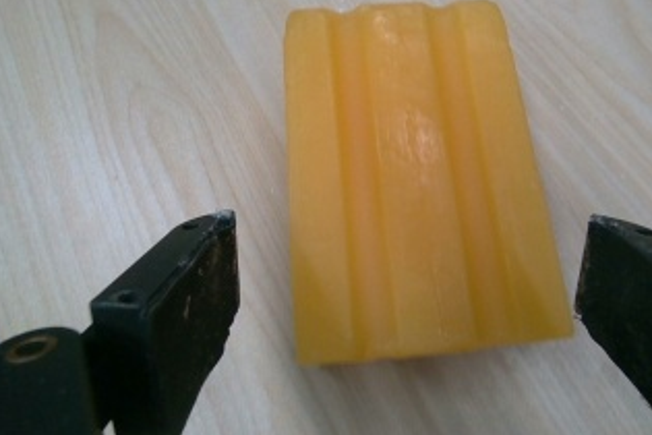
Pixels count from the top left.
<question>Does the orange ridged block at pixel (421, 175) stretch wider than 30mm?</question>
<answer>yes</answer>
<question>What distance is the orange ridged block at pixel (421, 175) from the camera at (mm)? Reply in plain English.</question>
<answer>About 128mm from the camera.</answer>
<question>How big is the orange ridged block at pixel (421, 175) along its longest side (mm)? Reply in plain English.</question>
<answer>Probably 107mm.</answer>
